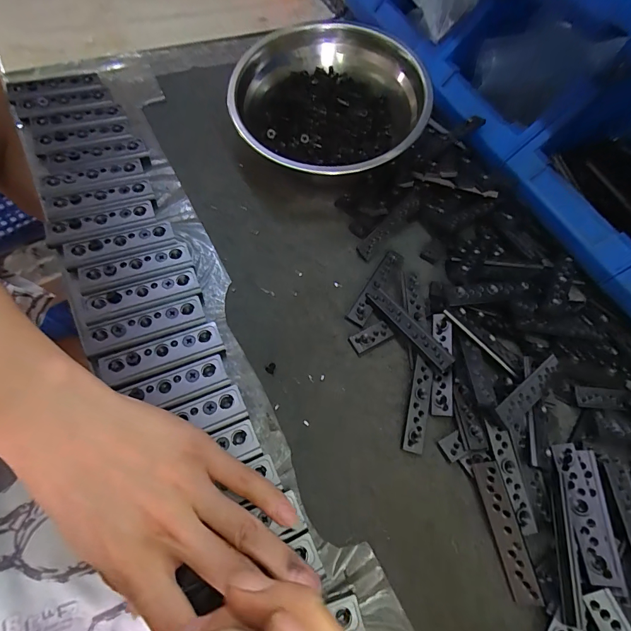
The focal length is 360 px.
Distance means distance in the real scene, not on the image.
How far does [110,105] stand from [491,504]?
511 mm

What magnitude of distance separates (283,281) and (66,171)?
232 mm

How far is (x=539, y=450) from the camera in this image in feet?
0.89

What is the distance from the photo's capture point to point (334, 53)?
39.6 centimetres

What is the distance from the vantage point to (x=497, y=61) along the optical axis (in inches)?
15.54

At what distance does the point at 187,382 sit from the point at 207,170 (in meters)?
0.22

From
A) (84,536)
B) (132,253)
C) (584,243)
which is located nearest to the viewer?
(84,536)

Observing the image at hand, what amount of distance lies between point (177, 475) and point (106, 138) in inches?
13.14

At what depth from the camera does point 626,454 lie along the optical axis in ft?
0.94

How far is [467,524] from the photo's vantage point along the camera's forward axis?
0.866 feet

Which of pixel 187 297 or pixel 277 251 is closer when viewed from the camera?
pixel 187 297

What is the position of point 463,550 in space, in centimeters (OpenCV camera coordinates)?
(10.3, 16.4, 25.6)

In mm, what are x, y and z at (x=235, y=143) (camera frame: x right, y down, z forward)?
(-89, -191, 398)

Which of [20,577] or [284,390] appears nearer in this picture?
[284,390]

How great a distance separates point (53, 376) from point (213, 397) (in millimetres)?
101

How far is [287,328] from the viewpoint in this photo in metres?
0.32

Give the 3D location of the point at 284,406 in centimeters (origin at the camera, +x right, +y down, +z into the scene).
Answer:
(-2.5, 7.1, 28.5)

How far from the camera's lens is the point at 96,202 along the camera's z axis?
330 mm

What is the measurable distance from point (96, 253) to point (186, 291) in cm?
8.5

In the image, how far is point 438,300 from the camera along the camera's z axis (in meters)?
0.33

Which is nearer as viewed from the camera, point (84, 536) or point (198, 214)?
point (84, 536)

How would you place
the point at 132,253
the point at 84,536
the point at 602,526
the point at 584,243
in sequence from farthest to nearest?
1. the point at 584,243
2. the point at 132,253
3. the point at 602,526
4. the point at 84,536

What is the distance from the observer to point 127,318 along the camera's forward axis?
28.8cm
